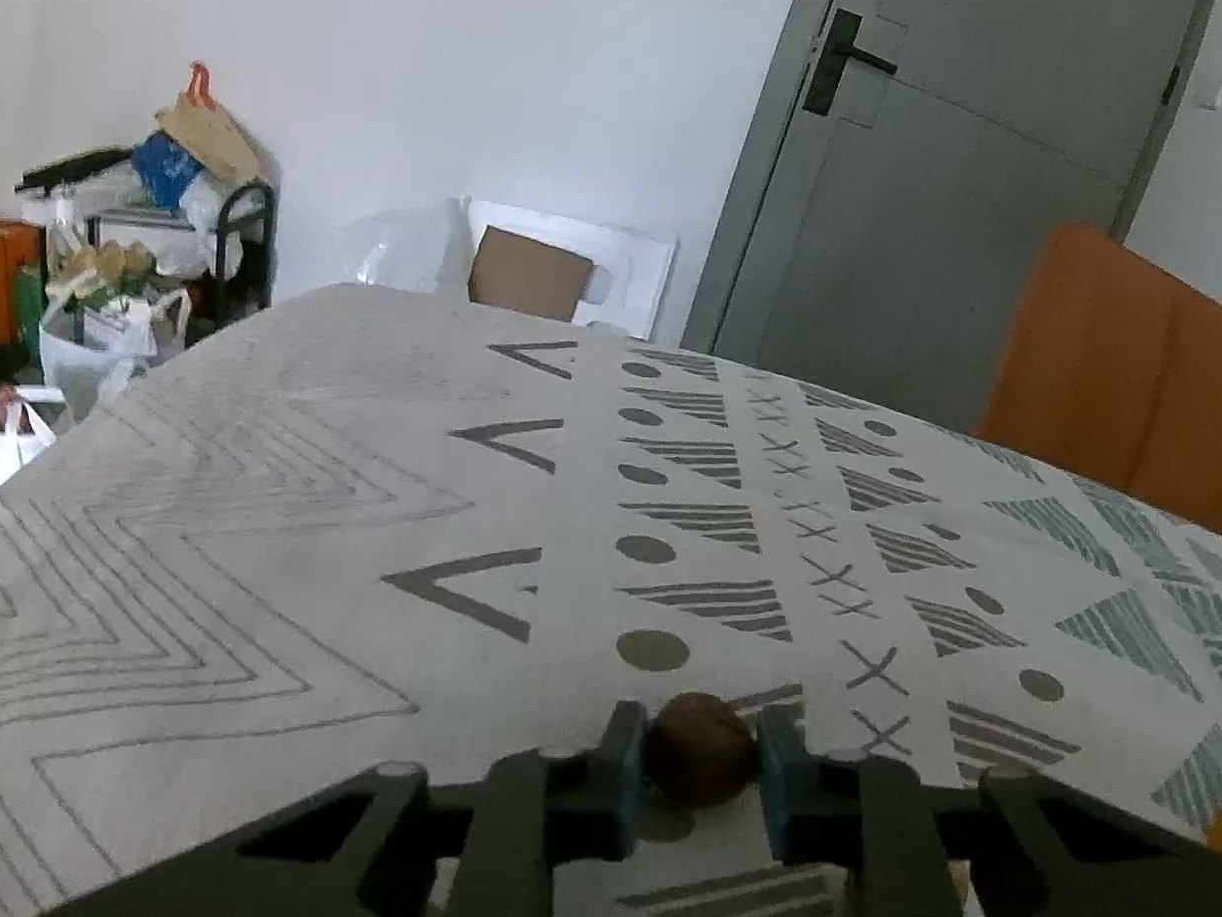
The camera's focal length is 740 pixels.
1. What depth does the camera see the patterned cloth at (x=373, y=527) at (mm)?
The patterned cloth at (x=373, y=527) sits 206 mm from the camera.
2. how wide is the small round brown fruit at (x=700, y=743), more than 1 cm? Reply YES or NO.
YES
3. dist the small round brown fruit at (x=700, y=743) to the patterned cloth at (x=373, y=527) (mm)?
distance from the small round brown fruit at (x=700, y=743) to the patterned cloth at (x=373, y=527) is roughly 129 mm
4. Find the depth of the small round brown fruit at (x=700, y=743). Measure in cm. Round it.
The distance from the camera to the small round brown fruit at (x=700, y=743) is 13 cm.
